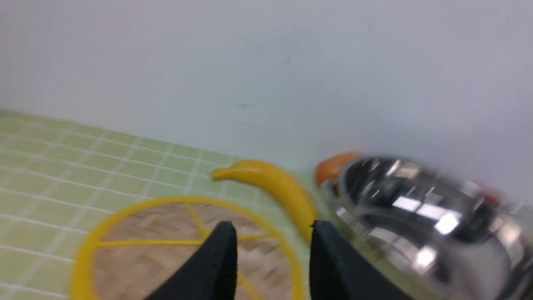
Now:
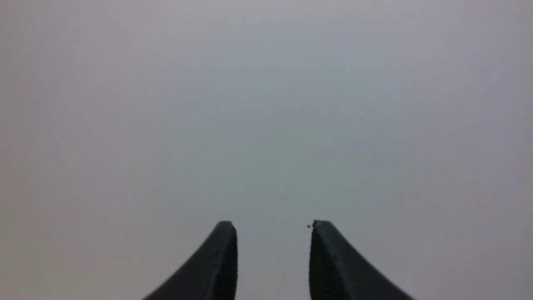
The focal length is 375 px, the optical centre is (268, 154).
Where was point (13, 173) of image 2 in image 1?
out of view
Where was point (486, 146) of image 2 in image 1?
out of view
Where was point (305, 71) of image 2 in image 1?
out of view
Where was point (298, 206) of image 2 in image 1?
out of view
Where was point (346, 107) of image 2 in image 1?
out of view
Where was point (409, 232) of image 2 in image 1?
out of view
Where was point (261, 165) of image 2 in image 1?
out of view
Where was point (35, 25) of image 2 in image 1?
out of view
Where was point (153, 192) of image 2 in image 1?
out of view
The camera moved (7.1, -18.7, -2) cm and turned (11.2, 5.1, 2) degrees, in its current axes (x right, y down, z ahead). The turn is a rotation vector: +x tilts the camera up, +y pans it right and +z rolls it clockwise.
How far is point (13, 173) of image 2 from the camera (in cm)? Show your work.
In image 1: out of view, so can't triangulate
Depth ≈ 34.7 cm
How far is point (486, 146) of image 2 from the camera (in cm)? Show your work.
In image 1: out of view, so can't triangulate
Depth ≈ 34.3 cm
